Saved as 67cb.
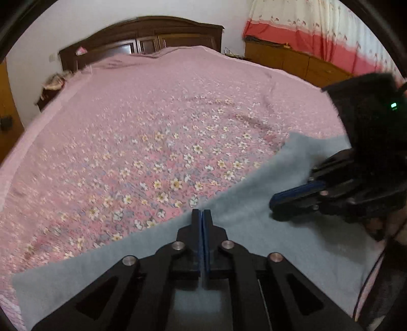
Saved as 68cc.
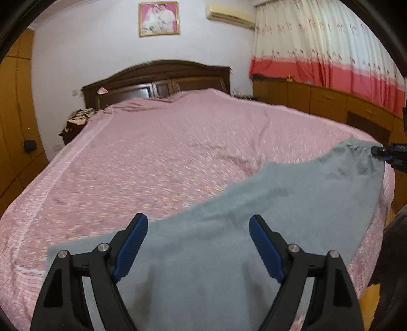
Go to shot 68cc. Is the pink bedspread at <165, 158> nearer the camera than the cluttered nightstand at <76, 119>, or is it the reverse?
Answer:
the pink bedspread
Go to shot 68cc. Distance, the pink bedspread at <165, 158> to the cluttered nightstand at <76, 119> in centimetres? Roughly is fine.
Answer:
164 centimetres
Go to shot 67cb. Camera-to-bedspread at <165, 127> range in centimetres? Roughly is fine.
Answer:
21 centimetres
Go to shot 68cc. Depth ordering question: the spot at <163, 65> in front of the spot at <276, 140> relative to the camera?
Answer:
nope
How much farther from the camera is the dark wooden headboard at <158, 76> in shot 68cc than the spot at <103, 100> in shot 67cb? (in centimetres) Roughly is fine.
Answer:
138 centimetres
